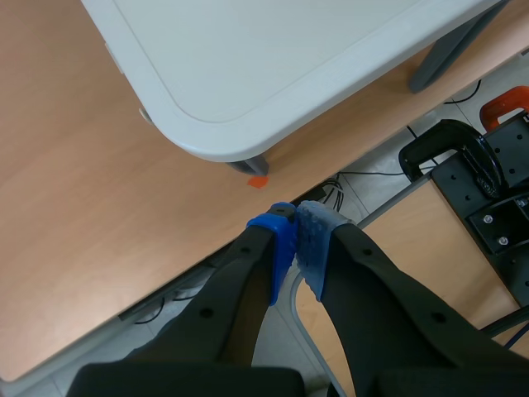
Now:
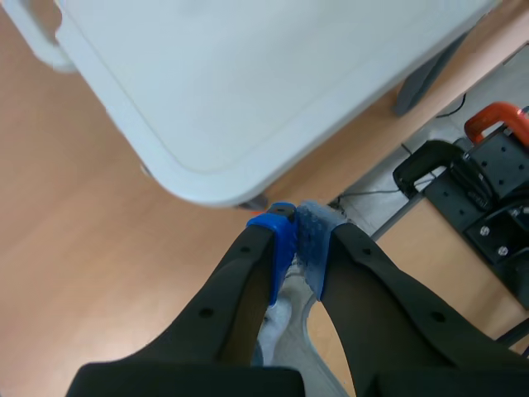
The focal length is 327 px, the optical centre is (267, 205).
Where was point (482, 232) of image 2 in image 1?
[485, 220]
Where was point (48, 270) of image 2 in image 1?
[34, 217]
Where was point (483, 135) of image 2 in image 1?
[500, 121]
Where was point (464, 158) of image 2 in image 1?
[478, 141]
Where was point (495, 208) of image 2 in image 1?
[502, 196]
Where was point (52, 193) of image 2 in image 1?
[42, 138]
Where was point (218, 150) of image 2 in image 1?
[226, 99]
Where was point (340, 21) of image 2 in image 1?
out of view
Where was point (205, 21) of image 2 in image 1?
out of view
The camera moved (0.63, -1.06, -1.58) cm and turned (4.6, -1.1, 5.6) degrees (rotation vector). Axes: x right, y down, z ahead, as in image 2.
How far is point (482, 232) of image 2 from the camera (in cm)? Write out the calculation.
Same point in image 1: (485, 220)
Lens distortion: small
Corrected for the turn = (485, 220) rotated by (-4.6, 1.1, -5.6) degrees = (497, 225)
Parallax in x = 497 - 482 = 15 px
Pixels from centre = 497 - 267 = 230 px
Depth = (focal length × move right - pixels from centre × move ahead) / parallax = (327 × 0.63 - 230 × (-1.58)) / 15 = (206.01 - (-363.4)) / 15 = 569.41 / 15 = 38.0 cm
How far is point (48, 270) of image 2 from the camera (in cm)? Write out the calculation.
Same point in image 1: (34, 217)
Lens distortion: small
Corrected for the turn = (34, 217) rotated by (-4.6, 1.1, -5.6) degrees = (45, 265)
Parallax in y = 265 - 270 = -5 px, too small to triangulate
Depth ≈ 50.6 cm
